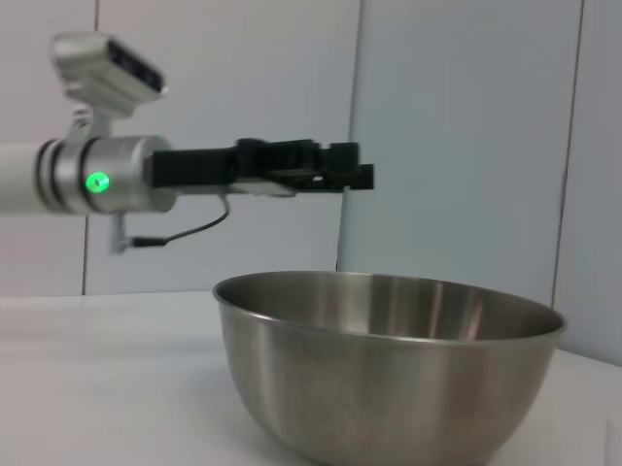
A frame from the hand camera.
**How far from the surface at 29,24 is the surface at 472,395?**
Approx. 68.1 cm.

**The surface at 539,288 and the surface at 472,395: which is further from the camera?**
The surface at 539,288.

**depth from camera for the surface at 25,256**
Approx. 74.6 cm.

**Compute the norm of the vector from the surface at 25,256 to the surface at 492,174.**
Approx. 60.0 cm.

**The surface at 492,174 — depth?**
Approx. 75.9 cm.

